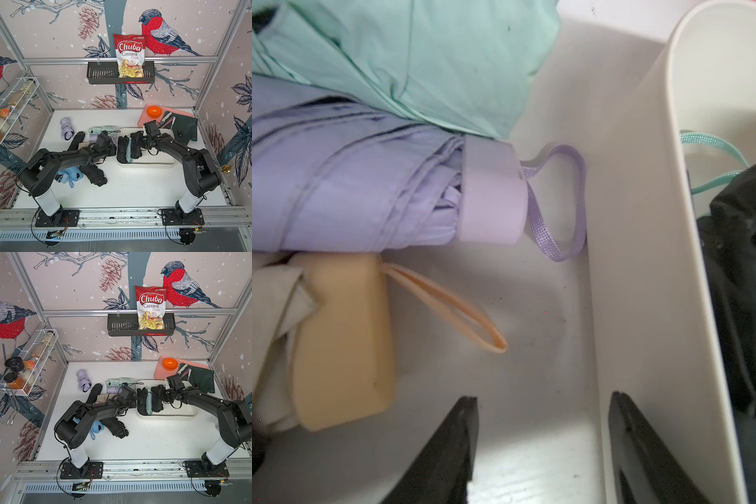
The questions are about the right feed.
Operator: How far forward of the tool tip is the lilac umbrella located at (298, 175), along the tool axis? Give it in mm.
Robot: 9 mm
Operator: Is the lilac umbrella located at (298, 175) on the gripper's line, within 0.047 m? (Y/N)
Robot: N
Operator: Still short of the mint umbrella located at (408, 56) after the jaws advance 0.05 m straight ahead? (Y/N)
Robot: N
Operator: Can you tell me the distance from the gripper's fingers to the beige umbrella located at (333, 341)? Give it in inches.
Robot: 2.7 in
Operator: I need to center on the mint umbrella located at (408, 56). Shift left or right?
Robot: left
